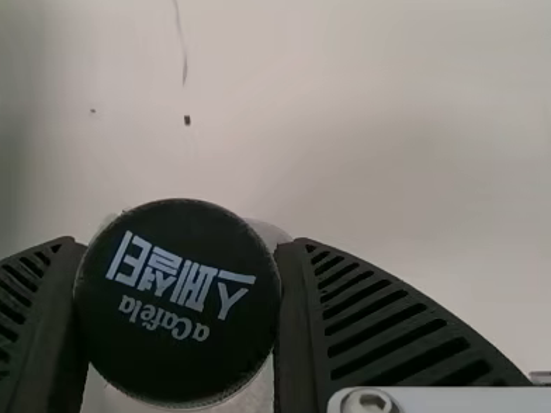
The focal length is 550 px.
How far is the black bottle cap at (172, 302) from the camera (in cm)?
10.2
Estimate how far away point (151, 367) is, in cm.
10.0
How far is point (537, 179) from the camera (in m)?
0.34
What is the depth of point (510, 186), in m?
0.33
